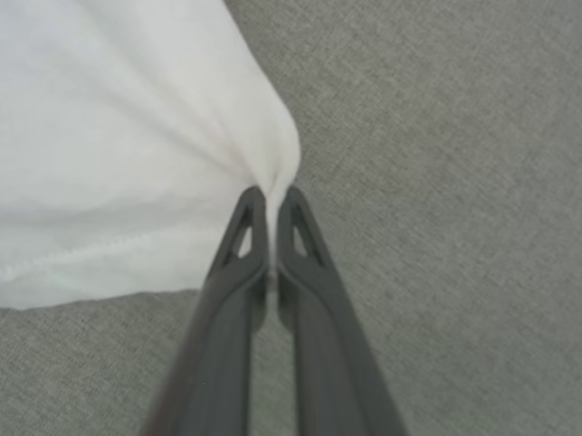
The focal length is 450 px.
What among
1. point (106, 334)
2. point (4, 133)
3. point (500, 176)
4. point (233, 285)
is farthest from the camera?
point (500, 176)

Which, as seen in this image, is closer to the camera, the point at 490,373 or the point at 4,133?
the point at 4,133

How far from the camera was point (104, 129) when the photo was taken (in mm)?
140

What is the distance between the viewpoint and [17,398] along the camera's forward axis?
15.4 cm

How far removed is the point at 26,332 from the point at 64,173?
6.0cm

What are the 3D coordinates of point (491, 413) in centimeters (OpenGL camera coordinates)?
(8.2, -8.0, -19.3)

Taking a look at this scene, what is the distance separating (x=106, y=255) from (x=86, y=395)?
0.170ft

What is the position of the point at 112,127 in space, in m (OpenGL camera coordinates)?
(-0.059, 0.030, -0.141)

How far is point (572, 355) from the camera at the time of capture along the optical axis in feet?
0.66

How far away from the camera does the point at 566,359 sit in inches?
7.90

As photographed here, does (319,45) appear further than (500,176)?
No

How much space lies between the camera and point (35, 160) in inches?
5.42

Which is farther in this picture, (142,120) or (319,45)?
(319,45)

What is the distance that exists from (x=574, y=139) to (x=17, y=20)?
23.0 cm

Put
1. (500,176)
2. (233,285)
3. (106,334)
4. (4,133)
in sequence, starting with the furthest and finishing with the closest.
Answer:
(500,176)
(106,334)
(4,133)
(233,285)

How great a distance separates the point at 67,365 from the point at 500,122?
197 mm

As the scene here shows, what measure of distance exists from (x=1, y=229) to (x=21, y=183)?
18 mm

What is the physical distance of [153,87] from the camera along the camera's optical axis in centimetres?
14.0

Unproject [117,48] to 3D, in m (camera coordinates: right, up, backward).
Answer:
(-0.058, 0.057, -0.140)

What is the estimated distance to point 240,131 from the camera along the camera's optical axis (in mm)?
135

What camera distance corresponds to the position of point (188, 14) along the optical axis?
144 millimetres

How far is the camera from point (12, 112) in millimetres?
138
